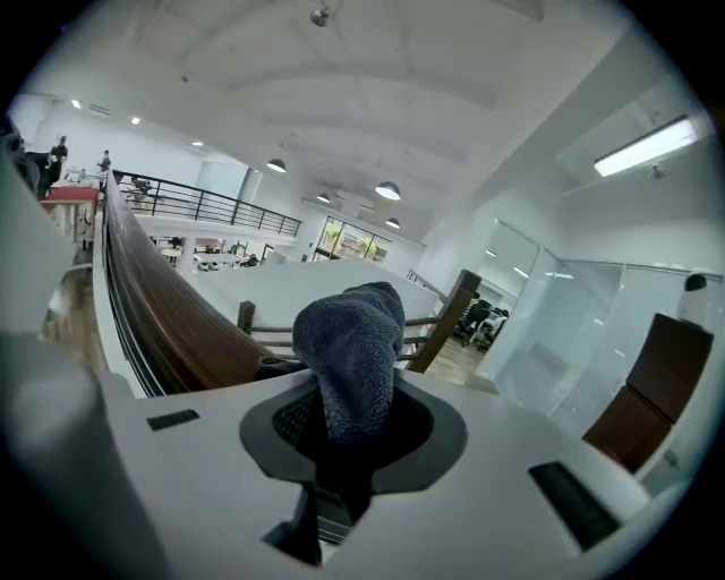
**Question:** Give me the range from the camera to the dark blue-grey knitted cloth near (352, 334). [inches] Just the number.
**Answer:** 3.3

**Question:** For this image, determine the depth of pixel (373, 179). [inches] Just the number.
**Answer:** 168.9

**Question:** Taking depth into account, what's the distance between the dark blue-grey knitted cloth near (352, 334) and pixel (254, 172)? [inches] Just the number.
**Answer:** 275.9

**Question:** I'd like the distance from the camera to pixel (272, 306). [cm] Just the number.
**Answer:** 187.2

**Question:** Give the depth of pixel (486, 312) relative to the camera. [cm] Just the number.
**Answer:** 322.8

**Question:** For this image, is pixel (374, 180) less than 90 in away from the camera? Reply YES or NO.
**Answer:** NO

